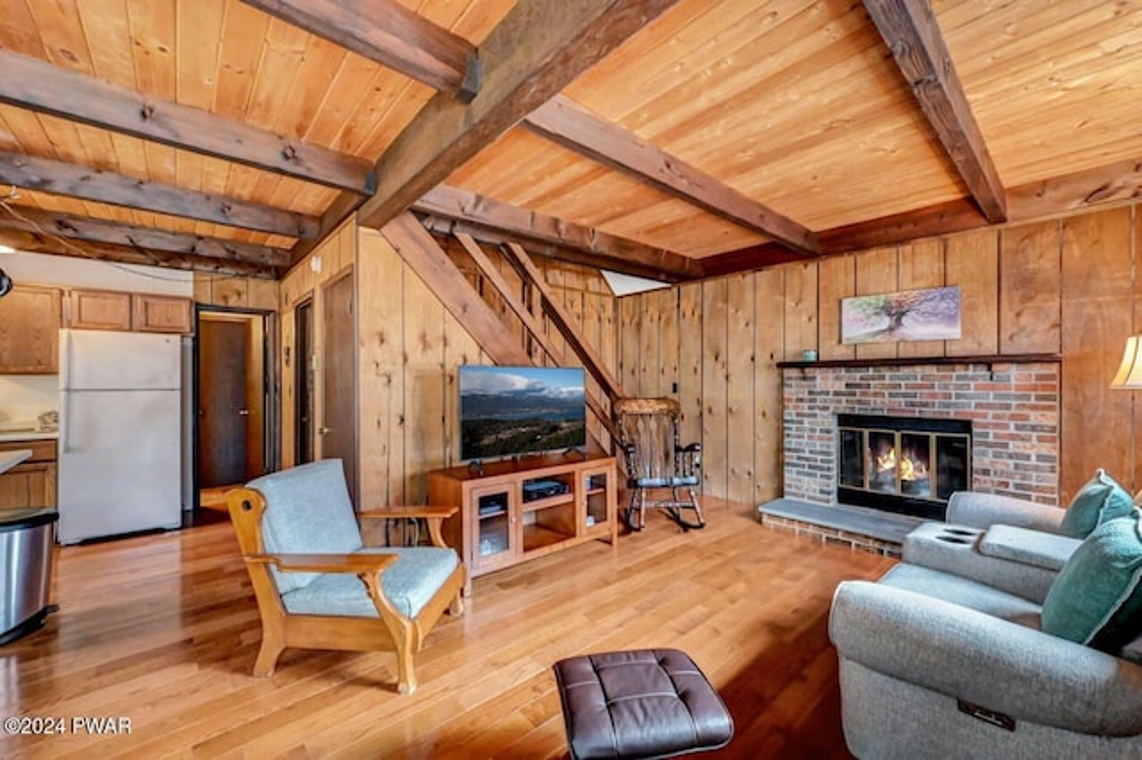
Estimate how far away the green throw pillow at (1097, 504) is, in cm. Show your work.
Edges: (1113, 478), (1065, 535)
True size ≈ 31.2 cm
Size in pixels = sqrt((1113 - 1065)^2 + (535 - 478)^2) = 75 px
Focal length ≈ 470 px
Distance = focal length * true size / size in pixels = 470 * 31.2 / 75 = 195.5 cm
